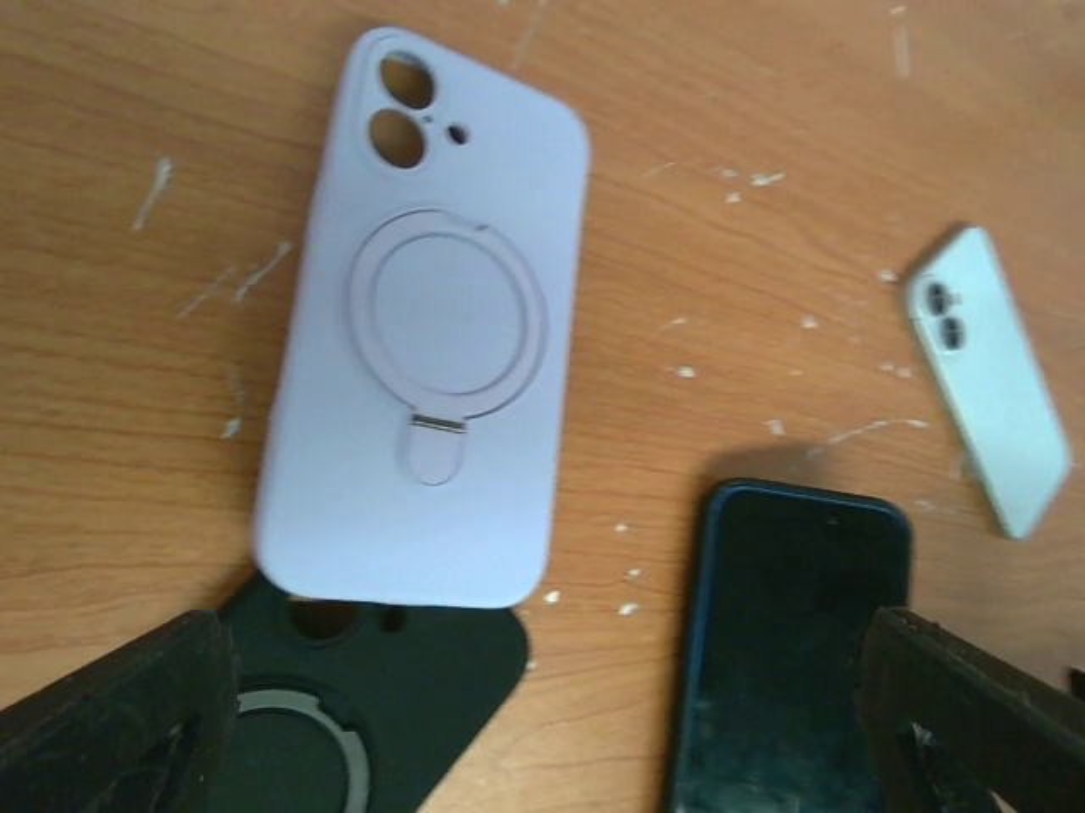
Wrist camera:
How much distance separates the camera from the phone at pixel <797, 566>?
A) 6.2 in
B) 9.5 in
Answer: B
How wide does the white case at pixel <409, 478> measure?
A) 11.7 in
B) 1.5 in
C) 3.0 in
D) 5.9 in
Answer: C
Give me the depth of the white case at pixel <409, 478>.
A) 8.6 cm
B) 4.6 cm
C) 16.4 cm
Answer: C
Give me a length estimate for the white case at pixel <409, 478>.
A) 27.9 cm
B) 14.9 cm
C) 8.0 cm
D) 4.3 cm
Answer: B
